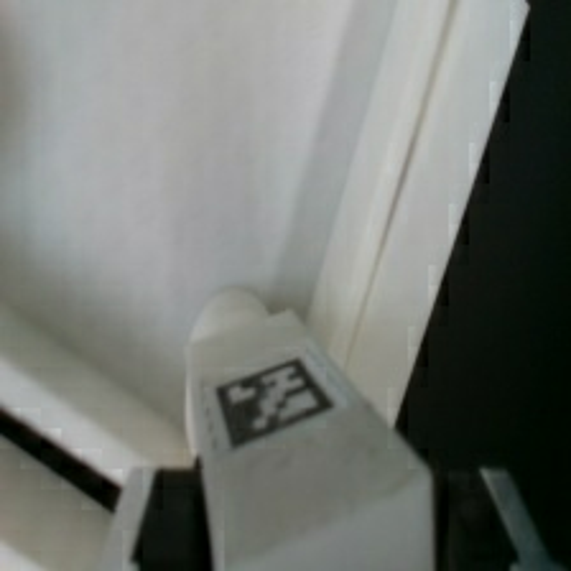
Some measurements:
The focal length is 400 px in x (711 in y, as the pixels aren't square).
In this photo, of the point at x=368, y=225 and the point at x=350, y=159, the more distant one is the point at x=350, y=159.
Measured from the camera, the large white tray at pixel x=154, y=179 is 5.2 inches away.
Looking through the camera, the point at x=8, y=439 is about 5.0 inches away.
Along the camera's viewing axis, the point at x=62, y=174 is 4.9 inches out.
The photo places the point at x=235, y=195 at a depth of 5.4 inches.
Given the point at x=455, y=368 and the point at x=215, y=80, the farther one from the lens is the point at x=455, y=368.
